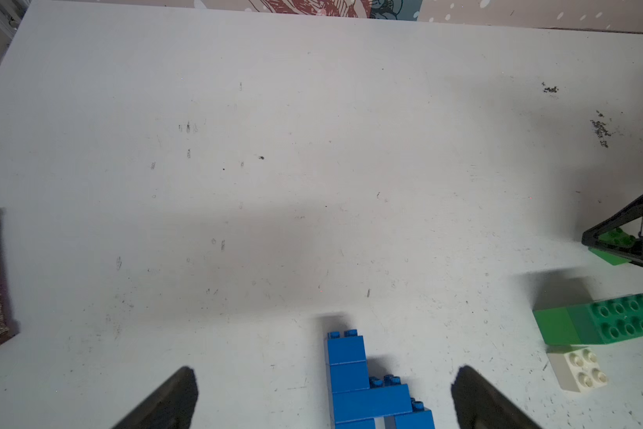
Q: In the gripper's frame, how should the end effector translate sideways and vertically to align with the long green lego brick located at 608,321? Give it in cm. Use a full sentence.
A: To line the gripper up with the long green lego brick located at 608,321 in its own frame, it should move 24.6 centimeters to the right and 8.1 centimeters down.
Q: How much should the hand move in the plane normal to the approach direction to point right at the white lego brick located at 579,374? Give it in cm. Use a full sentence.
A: Aligning the claw with the white lego brick located at 579,374 in the end effector's frame takes 24.1 centimeters to the right and 13.8 centimeters down.
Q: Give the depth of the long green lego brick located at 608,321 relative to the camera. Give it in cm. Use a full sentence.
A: As far as I can tell, the long green lego brick located at 608,321 is 22.7 centimeters from the camera.
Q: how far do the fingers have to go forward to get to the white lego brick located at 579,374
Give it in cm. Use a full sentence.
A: The fingertips would draw level with the white lego brick located at 579,374 after a forward move of 10.0 centimeters.
